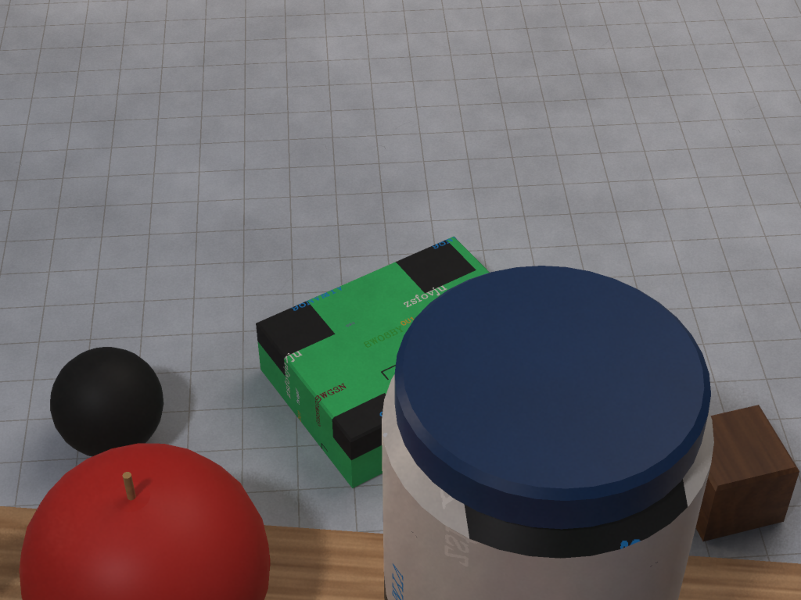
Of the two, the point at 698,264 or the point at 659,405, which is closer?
the point at 659,405

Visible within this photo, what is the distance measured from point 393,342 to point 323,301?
0.034 m

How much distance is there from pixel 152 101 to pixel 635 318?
14.28 inches

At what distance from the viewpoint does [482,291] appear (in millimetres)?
379

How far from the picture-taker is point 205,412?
0.537 m

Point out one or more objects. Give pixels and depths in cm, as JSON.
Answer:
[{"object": "jar", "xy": [544, 443], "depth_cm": 34.2}, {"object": "ball", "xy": [105, 401], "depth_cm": 49.5}]

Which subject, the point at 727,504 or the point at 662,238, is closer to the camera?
the point at 727,504

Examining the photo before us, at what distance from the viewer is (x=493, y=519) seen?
1.132ft

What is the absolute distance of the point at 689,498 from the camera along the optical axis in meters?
0.354

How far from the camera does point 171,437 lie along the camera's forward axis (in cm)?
52.9

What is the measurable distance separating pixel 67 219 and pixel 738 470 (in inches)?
11.90

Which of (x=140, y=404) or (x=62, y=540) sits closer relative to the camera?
(x=62, y=540)

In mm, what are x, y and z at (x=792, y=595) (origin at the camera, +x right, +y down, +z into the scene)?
(130, 99, 478)

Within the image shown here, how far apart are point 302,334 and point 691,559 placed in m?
0.160

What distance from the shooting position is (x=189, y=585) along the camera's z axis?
0.412 meters

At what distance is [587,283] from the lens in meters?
0.381

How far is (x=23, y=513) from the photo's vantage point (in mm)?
502

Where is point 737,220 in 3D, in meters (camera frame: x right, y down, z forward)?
(0.144, -0.034, 0.613)
